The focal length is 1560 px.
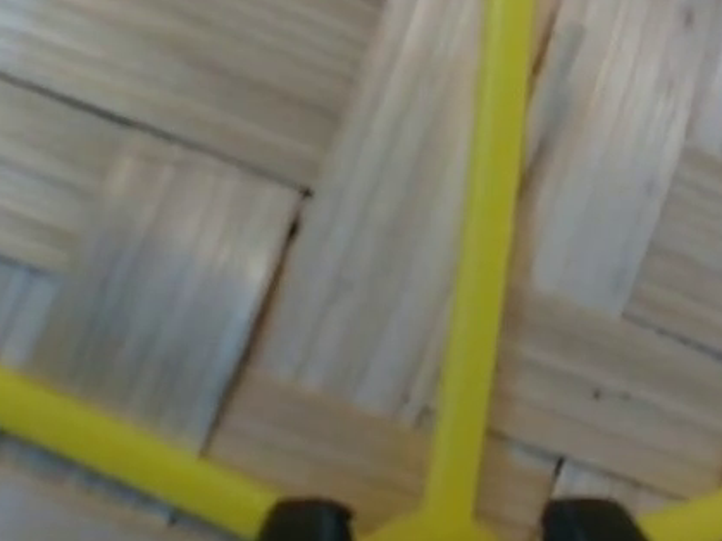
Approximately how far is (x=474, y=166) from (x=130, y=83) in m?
0.030

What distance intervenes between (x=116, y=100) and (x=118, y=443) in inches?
1.11

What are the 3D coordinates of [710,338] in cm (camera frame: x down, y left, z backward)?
(0.6, -3.1, -14.0)

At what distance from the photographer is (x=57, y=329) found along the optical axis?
0.424 feet

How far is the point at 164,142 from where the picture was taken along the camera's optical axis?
0.131 metres

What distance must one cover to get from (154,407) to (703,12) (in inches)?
2.33

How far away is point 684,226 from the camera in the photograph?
5.41 inches

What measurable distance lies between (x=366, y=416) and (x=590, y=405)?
0.067 ft

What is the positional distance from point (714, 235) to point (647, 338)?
0.43 inches

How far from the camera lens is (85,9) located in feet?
0.421

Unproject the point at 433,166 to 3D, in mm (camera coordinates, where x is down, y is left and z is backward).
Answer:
(-9, -6, -133)

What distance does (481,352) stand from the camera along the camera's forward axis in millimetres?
133

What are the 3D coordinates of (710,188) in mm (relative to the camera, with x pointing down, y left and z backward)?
(-7, -31, -138)

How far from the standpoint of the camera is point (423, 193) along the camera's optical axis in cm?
13.3

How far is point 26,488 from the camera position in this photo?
0.426 feet

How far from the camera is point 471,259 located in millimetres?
132

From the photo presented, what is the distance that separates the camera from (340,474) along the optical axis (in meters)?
0.132
